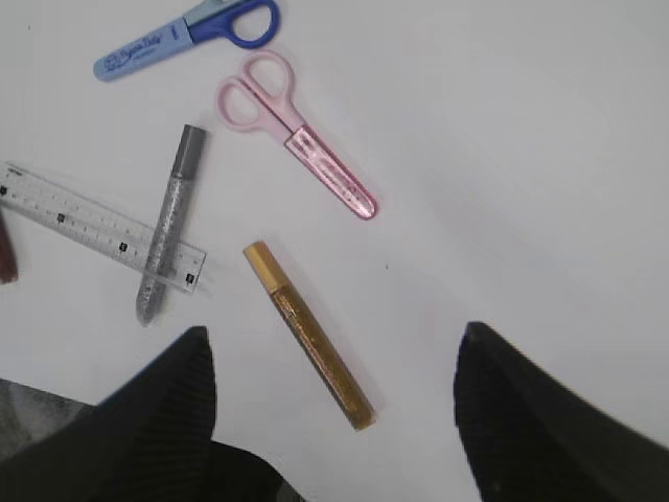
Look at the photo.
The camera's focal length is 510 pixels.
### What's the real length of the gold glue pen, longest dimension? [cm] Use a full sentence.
The actual length of the gold glue pen is close to 12.7 centimeters.

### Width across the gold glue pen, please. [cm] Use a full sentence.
The gold glue pen has a width of 1.7 centimeters.

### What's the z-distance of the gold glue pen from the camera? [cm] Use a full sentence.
Measured from the camera, the gold glue pen is 30.6 centimeters away.

